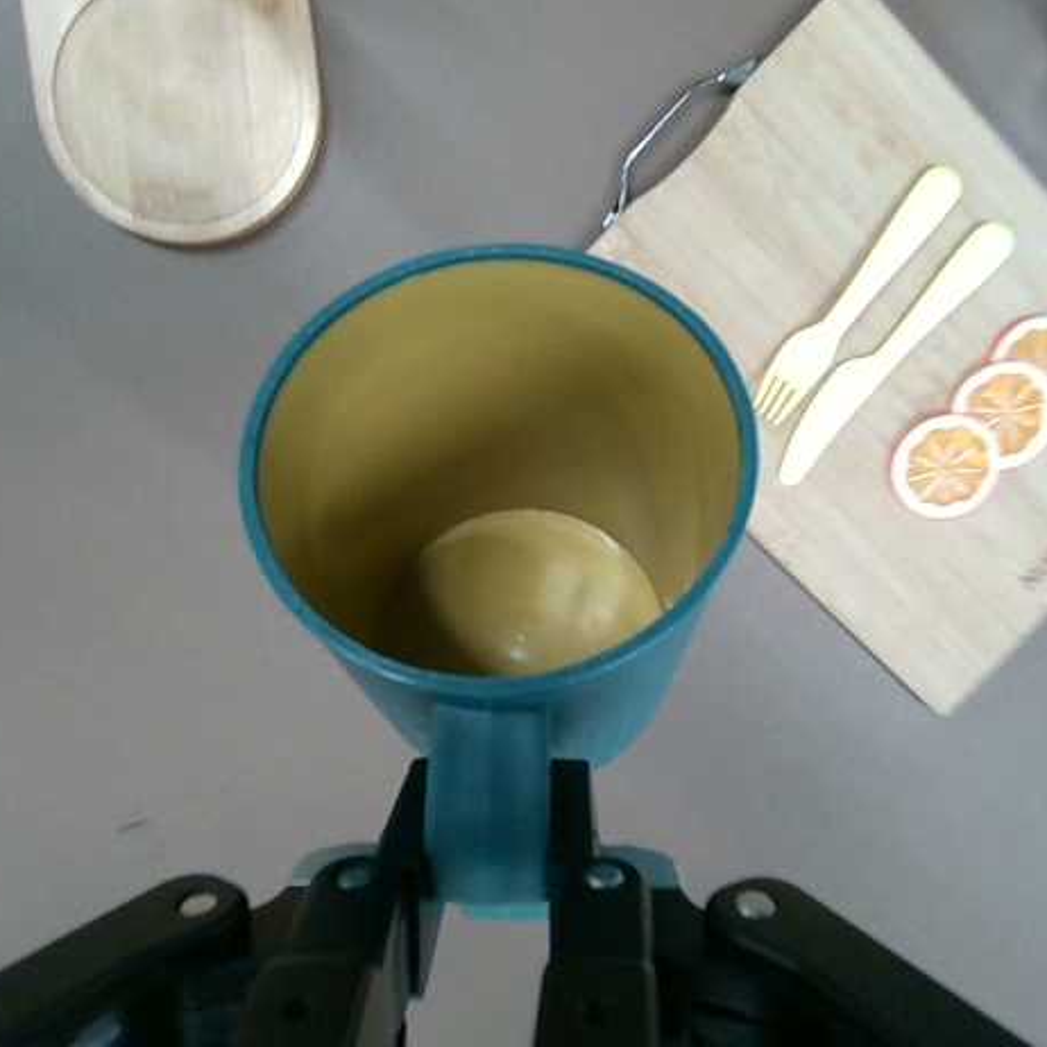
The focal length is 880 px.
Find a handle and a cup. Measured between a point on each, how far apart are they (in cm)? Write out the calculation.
Handle: at (937, 191), depth ≈ 45.2 cm
Cup: at (497, 470), depth ≈ 21.0 cm
Gap in the image plane ≈ 26.3 cm
Depth gap = 45.2 − 21.0 = 24.2 cm
Distance = √(gap in the image plane² + depth gap²) = √(26.3² + 24.2²) = 35.7 cm
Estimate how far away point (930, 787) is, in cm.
52.6
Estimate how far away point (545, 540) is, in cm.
22.6
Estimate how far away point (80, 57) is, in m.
0.424
